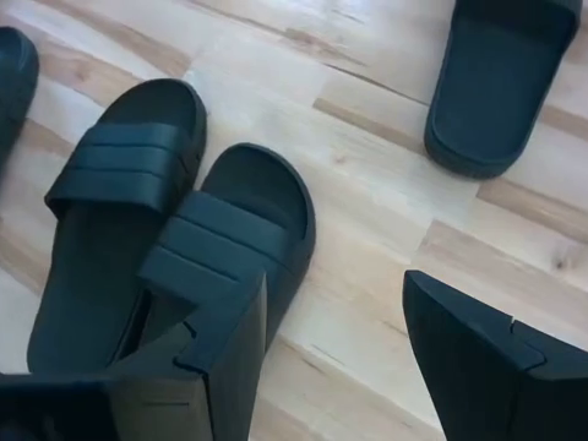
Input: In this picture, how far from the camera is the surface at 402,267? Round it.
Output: From where the picture was taken, the surface at 402,267 is about 30 cm away.
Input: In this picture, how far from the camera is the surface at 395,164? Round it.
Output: From where the picture was taken, the surface at 395,164 is about 33 cm away.
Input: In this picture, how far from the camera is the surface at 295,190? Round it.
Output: From where the picture was taken, the surface at 295,190 is about 31 cm away.
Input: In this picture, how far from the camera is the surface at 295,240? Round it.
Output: From where the picture was taken, the surface at 295,240 is about 29 cm away.
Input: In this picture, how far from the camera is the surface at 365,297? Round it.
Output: From where the picture was taken, the surface at 365,297 is about 30 cm away.
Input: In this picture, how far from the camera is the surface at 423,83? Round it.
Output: From where the picture was taken, the surface at 423,83 is about 34 cm away.
